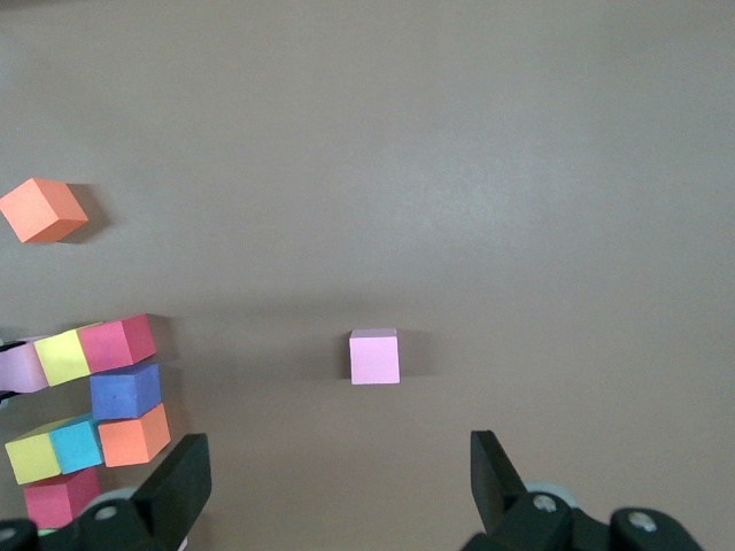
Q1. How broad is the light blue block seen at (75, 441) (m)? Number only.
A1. 0.07

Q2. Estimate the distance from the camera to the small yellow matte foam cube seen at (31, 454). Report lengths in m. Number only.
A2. 0.59

